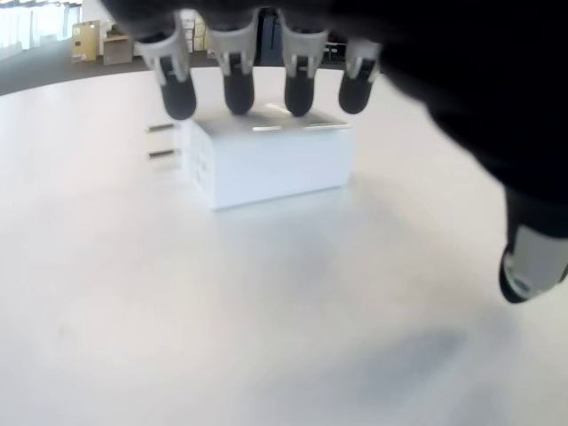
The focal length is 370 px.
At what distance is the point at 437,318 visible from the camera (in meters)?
0.097

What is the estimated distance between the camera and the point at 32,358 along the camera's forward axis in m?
0.072

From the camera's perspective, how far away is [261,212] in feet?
0.454

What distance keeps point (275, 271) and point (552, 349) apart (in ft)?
0.317

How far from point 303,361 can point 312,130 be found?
0.082 meters

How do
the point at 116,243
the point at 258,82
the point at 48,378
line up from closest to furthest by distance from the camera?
1. the point at 48,378
2. the point at 116,243
3. the point at 258,82

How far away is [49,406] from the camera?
0.062 m

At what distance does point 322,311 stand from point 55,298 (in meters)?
0.079

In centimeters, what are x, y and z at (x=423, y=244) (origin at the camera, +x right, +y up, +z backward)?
(5.1, -1.1, -12.8)

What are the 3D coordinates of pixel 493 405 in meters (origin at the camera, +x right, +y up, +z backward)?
(0.054, -0.048, -0.070)

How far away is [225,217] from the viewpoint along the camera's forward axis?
13.4 cm

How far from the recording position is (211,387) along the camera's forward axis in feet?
0.248

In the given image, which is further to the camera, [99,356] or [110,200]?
[110,200]

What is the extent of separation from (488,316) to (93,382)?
4.44 inches

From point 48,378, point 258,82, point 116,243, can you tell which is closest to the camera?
point 48,378

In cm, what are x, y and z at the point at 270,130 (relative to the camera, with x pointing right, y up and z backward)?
(-0.4, 2.9, -12.8)

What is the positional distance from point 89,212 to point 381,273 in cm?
11.0

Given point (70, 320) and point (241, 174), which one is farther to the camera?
point (241, 174)

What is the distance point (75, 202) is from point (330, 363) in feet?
0.390

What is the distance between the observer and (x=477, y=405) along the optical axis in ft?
0.231

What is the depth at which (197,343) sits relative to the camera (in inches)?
3.39

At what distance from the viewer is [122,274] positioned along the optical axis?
0.343ft

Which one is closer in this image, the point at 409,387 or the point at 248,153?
the point at 409,387
